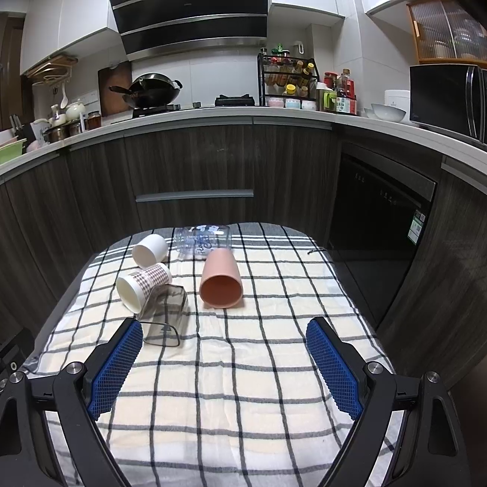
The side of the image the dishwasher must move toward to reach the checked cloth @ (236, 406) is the left.
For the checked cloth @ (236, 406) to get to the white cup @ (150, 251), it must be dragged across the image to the left.
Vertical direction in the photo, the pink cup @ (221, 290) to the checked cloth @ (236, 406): down.
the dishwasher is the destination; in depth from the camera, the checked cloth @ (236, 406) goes farther
